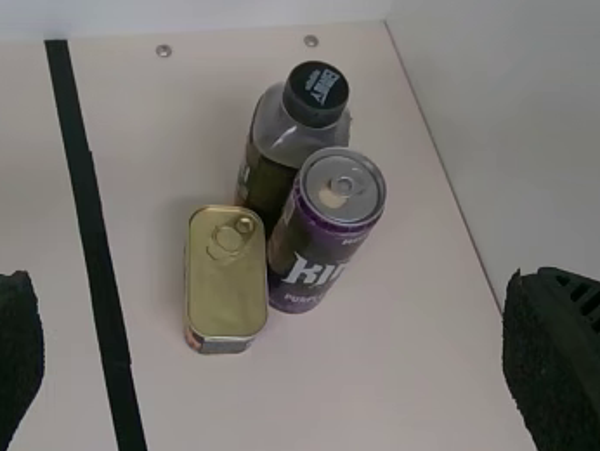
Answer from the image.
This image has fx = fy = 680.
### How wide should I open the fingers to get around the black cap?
About 3.8 cm.

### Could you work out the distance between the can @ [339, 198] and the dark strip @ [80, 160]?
About 24.5 cm.

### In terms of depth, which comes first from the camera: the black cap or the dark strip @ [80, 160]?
The black cap.

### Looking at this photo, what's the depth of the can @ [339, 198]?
About 40.8 cm.

